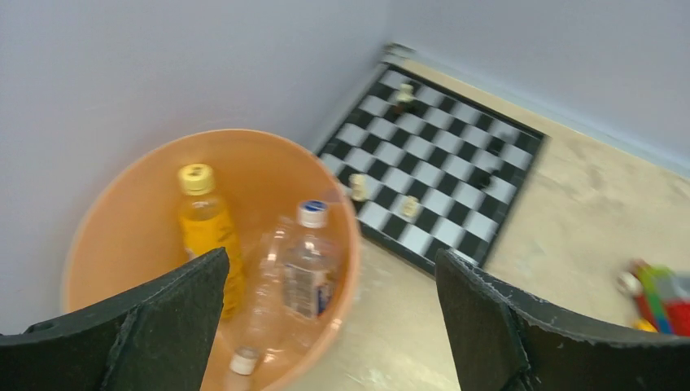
Is the claw right of the yellow bottle? (Y/N)

Y

Left or right: which lateral move takes the gripper toward the bin at (x=272, y=175)?

left

